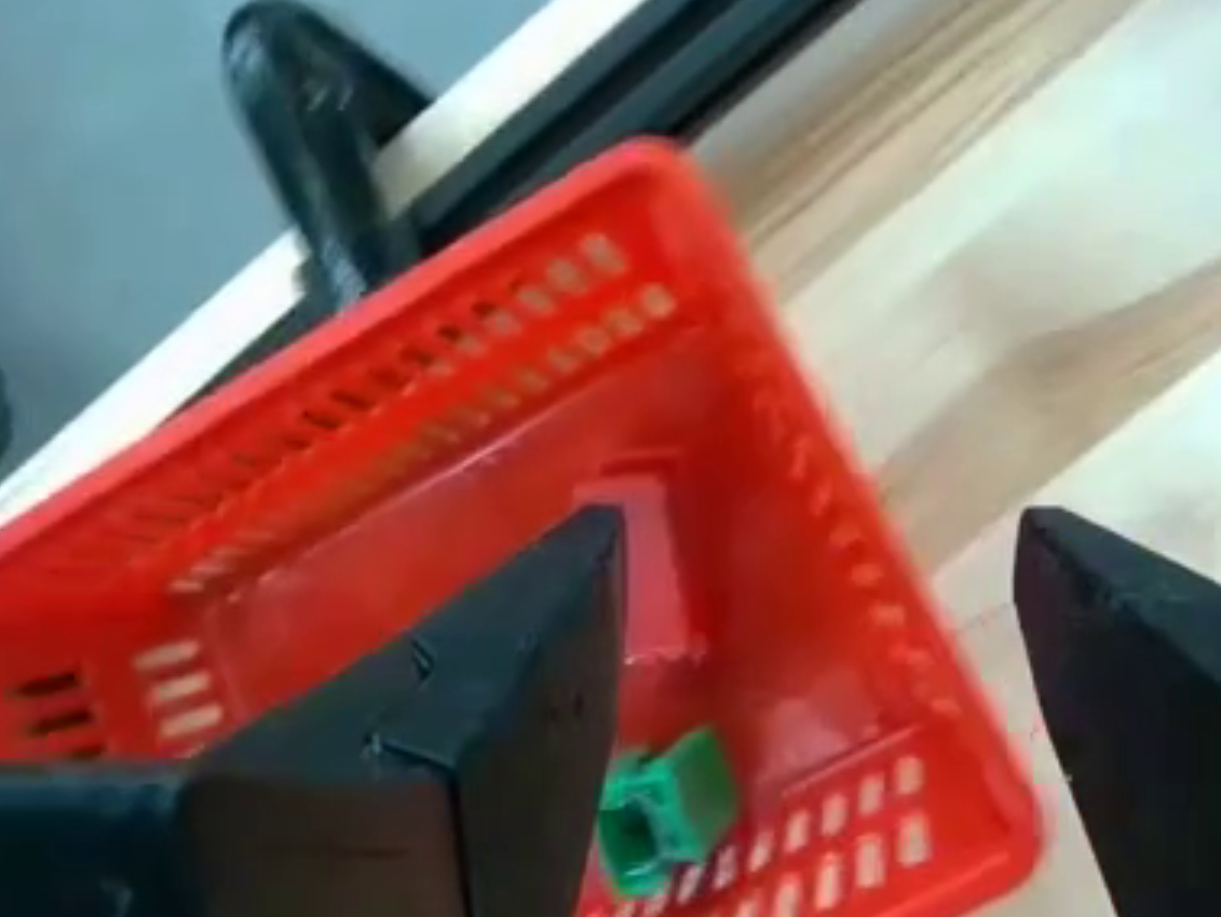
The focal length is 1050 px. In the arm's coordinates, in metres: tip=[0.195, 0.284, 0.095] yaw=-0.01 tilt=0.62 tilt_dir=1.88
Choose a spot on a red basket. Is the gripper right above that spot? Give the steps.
Red basket: pixel (467, 494)
Spot straight below the gripper: (861, 590)
Error right in the image ≈ -0.083 m
Error up in the image ≈ 0.022 m
Image right, in the arm's axes = (cos(yaw), sin(yaw)) = (cos(-0.01), sin(-0.01)) = (1.000, -0.010)
Image up, in the arm's axes = (-sin(yaw), cos(yaw)) = (0.010, 1.000)
Move = error right × image right + error up × image up = -0.083 × (1.000, -0.010) + 0.022 × (0.010, 1.000) = (-0.083, 0.023) m
Target = tip + move = (0.195, 0.284) + (-0.083, 0.023) = (0.112, 0.307) m
Length of the move = √((-0.083)² + 0.023²) = 0.086 m
Lined up (within 0.02 m)? 0.086 ≥ 0.02, so no
